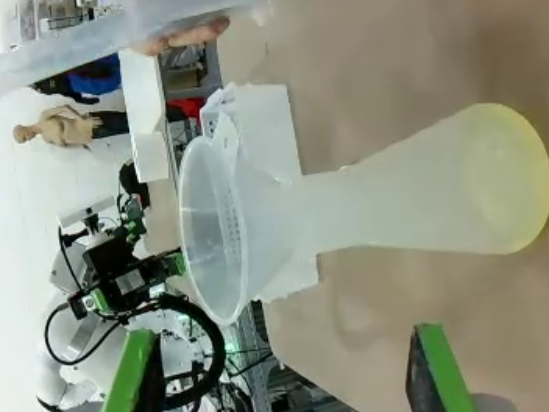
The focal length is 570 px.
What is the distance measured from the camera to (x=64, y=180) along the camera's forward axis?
3969 mm

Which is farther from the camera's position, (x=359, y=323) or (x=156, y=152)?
(x=156, y=152)

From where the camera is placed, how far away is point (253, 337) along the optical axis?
6.154ft

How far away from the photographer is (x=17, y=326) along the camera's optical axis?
3.753 m

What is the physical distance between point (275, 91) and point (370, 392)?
1.297 feet

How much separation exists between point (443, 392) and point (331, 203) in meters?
0.198

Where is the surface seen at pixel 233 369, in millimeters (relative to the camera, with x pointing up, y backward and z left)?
(-560, -1880, 141)

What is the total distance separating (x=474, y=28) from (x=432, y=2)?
5.5 cm

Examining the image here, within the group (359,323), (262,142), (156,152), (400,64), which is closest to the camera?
(400,64)

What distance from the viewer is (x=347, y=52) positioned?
22.14 inches

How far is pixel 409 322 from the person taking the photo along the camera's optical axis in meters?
0.537

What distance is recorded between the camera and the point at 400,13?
0.459m

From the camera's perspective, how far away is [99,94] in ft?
13.112

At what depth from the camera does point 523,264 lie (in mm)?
377

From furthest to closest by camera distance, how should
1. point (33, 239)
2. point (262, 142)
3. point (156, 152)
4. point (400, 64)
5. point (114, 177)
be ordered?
point (114, 177)
point (33, 239)
point (156, 152)
point (262, 142)
point (400, 64)

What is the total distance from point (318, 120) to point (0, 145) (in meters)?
3.715

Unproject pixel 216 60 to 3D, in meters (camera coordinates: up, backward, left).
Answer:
(1.096, -4.130, 0.438)

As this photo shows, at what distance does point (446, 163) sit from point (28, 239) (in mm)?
3981

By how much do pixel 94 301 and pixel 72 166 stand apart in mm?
3626

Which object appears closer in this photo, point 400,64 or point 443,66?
point 443,66

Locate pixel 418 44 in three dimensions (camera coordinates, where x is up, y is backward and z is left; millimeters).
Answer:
(134, -448, -121)

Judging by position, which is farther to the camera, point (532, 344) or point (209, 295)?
point (532, 344)

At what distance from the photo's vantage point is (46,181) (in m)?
3.900
